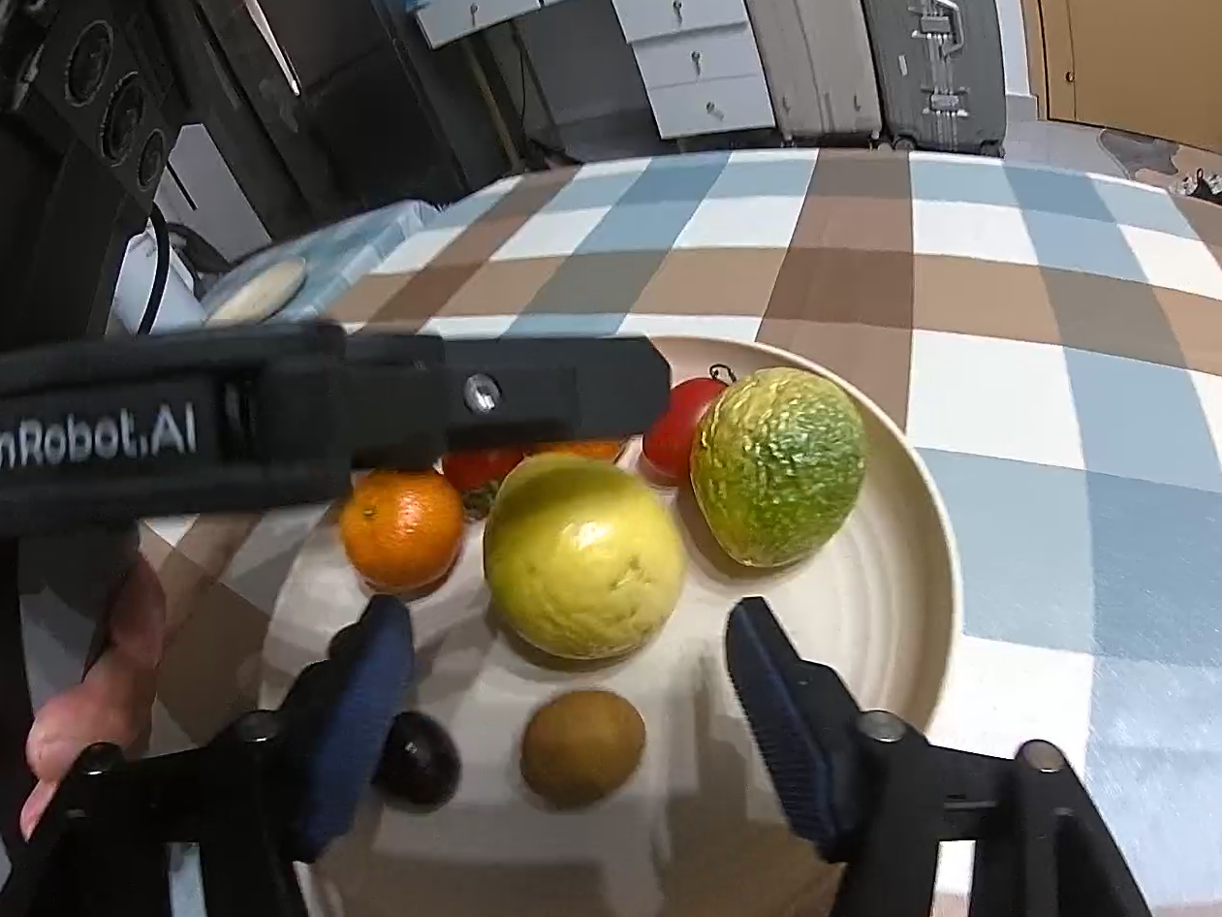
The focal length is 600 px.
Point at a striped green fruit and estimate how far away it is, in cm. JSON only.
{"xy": [780, 445], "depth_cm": 13.4}
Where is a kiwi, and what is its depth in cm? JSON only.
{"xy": [580, 747], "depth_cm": 12.5}
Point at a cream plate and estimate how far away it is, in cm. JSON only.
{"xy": [683, 866], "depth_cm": 11.1}
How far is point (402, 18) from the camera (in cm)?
152.7
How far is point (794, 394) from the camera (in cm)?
14.0
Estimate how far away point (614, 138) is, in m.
1.952
